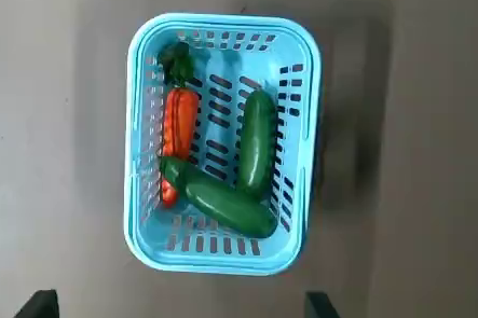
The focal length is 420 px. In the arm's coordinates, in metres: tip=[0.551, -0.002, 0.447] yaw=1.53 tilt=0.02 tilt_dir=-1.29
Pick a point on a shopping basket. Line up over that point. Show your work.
Shopping basket: pixel (221, 251)
Going straight down, the gripper lands at: (208, 150)
Error right in the picture ≈ 0.017 m
Error up in the picture ≈ -0.103 m
Picture right, in the arm's axes = (cos(yaw), sin(yaw)) = (cos(1.53), sin(1.53)) = (0.041, 0.999)
Picture up, in the arm's axes = (-sin(yaw), cos(yaw)) = (-0.999, 0.041)
Move = error right × picture right + error up × picture up = 0.017 × (0.041, 0.999) + (-0.103) × (-0.999, 0.041) = (0.104, 0.013) m
Target = tip + move = (0.551, -0.002) + (0.104, 0.013) = (0.655, 0.011) m
Distance to move = √(0.104² + 0.013²) = 0.105 m
Lined up before the move (within 0.02 m)? 0.105 ≥ 0.02, so no
